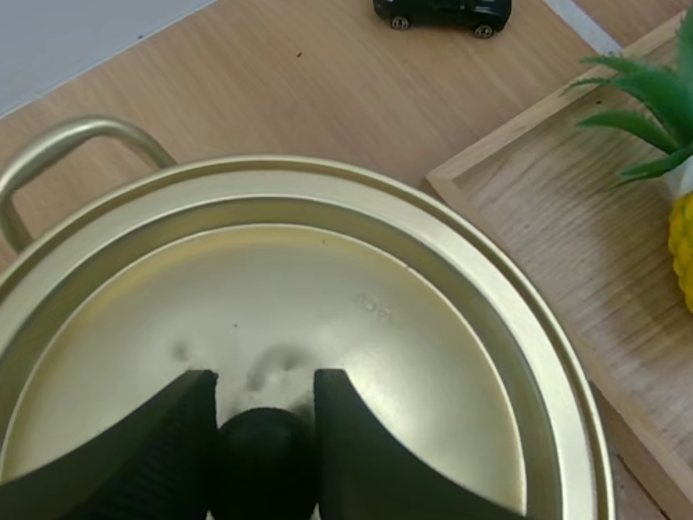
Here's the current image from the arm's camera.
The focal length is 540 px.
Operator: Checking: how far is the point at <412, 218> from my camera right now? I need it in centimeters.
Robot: 16.3
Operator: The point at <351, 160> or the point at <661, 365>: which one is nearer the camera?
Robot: point at <661, 365>
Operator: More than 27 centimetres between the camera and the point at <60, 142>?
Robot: No
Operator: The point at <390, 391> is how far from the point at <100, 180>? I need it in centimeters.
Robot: 17.3
